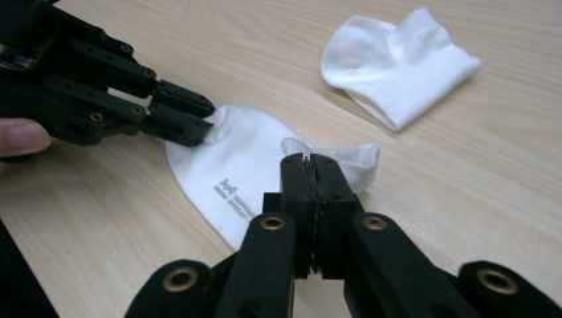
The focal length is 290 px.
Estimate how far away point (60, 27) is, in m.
0.165
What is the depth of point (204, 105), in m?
0.202
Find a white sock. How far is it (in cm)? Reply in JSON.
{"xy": [396, 66], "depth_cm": 20.5}
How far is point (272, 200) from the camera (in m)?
0.086
